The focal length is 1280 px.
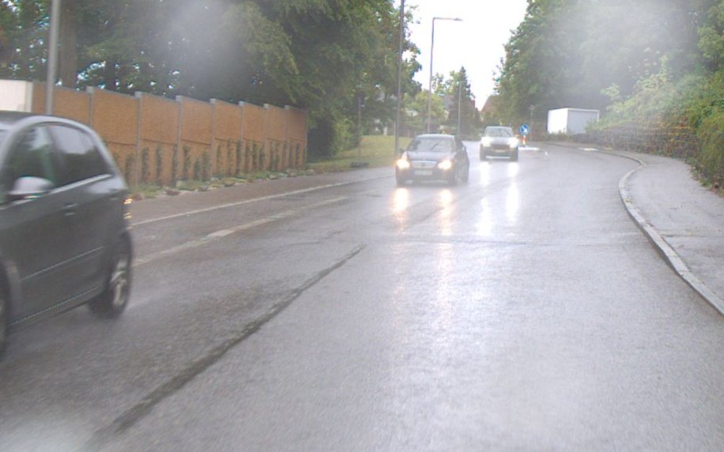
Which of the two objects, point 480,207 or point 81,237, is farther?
point 480,207

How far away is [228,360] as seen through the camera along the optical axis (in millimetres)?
8665

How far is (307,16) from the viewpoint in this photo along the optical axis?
123ft

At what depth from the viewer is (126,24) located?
40.1 meters

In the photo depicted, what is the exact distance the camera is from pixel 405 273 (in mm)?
14115

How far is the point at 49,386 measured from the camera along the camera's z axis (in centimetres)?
780

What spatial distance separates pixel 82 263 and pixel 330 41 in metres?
31.4

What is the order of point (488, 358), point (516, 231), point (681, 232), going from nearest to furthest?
point (488, 358) → point (681, 232) → point (516, 231)

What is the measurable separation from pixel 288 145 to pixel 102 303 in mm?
28147

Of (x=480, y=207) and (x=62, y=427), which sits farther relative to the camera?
(x=480, y=207)

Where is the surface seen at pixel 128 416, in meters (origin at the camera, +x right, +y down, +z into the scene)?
(-1.21, 0.94, 6.98)

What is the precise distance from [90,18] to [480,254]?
2652 centimetres

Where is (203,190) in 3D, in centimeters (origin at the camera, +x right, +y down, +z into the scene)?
(-341, -75, 2825)

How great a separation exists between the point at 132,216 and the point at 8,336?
240cm

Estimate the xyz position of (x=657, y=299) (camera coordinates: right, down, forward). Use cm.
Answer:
(277, 66, 1188)

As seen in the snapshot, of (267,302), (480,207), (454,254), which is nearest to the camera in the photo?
(267,302)

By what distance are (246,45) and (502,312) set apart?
102 feet

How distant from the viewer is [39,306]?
8.72 m

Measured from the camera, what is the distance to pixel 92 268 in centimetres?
967

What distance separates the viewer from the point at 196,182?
29.4 meters

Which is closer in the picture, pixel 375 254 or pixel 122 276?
pixel 122 276

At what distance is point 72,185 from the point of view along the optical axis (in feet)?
30.2

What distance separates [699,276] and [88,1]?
30.3 metres
